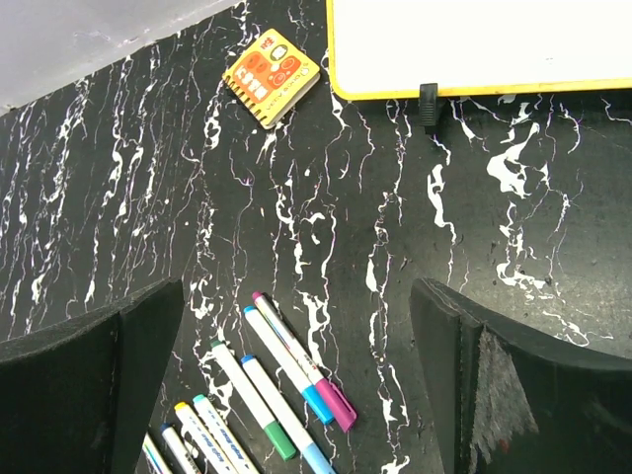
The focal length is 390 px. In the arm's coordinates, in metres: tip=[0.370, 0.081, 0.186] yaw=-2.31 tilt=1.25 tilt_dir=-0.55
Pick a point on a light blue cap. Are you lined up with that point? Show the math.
Light blue cap: at (310, 394)
Where the gripper would land if lowered straight down: (412, 324)
Offset right in the image ≈ -0.083 m
Offset up in the image ≈ -0.050 m
Image right, in the arm's axes = (cos(yaw), sin(yaw)) = (cos(-2.31), sin(-2.31)) = (-0.674, -0.739)
Image up, in the arm's axes = (-sin(yaw), cos(yaw)) = (0.739, -0.674)
Move = offset right × image right + offset up × image up = -0.083 × (-0.674, -0.739) + (-0.050) × (0.739, -0.674) = (0.019, 0.095) m
New position = tip + move = (0.370, 0.081) + (0.019, 0.095) = (0.389, 0.176) m
Distance to move = √(0.019² + 0.095²) = 0.097 m
Lined up (within 0.02 m)? 0.097 ≥ 0.02, so no
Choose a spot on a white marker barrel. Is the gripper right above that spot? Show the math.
White marker barrel: at (204, 409)
Where the gripper would land if lowered straight down: (412, 324)
Offset right in the image ≈ -0.194 m
Offset up in the image ≈ -0.066 m
Image right, in the arm's axes = (cos(yaw), sin(yaw)) = (cos(-2.31), sin(-2.31)) = (-0.674, -0.739)
Image up, in the arm's axes = (-sin(yaw), cos(yaw)) = (0.739, -0.674)
Move = offset right × image right + offset up × image up = -0.194 × (-0.674, -0.739) + (-0.066) × (0.739, -0.674) = (0.082, 0.188) m
New position = tip + move = (0.370, 0.081) + (0.082, 0.188) = (0.452, 0.269) m
Distance to move = √(0.082² + 0.188²) = 0.205 m
Lined up (within 0.02 m)? 0.205 ≥ 0.02, so no
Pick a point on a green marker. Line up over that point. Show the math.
Green marker: at (267, 420)
Where the gripper would land if lowered straight down: (412, 324)
Offset right in the image ≈ -0.124 m
Offset up in the image ≈ -0.071 m
Image right, in the arm's axes = (cos(yaw), sin(yaw)) = (cos(-2.31), sin(-2.31)) = (-0.674, -0.739)
Image up, in the arm's axes = (-sin(yaw), cos(yaw)) = (0.739, -0.674)
Move = offset right × image right + offset up × image up = -0.124 × (-0.674, -0.739) + (-0.071) × (0.739, -0.674) = (0.031, 0.139) m
New position = tip + move = (0.370, 0.081) + (0.031, 0.139) = (0.401, 0.220) m
Distance to move = √(0.031² + 0.139²) = 0.142 m
Already lined up (within 0.02 m)? 0.142 ≥ 0.02, so no
